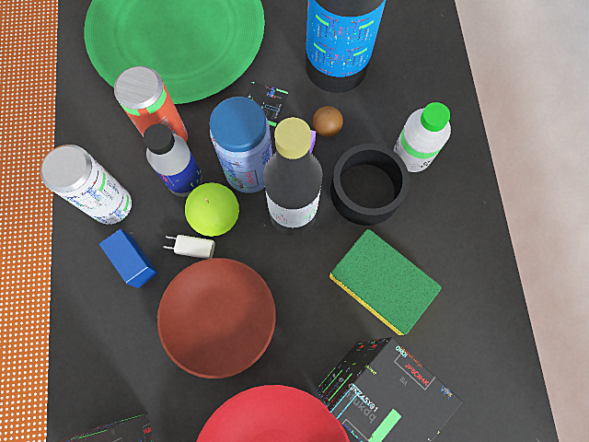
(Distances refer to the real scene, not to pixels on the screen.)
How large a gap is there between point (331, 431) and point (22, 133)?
137.5cm

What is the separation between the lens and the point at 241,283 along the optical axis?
1.892ft

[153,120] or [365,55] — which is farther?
[365,55]

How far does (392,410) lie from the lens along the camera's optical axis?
35.3 cm

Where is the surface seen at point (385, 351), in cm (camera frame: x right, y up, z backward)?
(7.0, -10.0, -36.5)

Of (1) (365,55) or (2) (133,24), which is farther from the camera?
(2) (133,24)

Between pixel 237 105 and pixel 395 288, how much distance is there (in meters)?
0.27

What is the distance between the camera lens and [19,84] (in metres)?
1.50

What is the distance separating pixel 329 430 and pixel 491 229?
0.32 m

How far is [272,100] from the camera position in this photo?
0.65 m

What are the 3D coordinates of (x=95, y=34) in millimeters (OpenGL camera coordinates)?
(-281, 263, -666)

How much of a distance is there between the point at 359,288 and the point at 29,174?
124.3cm

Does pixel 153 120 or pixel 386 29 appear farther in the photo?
pixel 386 29

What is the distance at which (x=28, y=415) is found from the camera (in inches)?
48.75

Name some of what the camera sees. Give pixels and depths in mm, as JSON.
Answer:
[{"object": "block", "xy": [128, 259], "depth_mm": 548}, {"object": "bottle", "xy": [293, 179], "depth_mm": 440}, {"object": "can", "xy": [147, 100], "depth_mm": 504}, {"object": "jar", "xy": [241, 142], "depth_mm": 482}]

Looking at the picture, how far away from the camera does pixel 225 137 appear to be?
0.48 m

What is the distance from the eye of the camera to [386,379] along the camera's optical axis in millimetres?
359

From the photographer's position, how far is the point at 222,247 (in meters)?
0.60
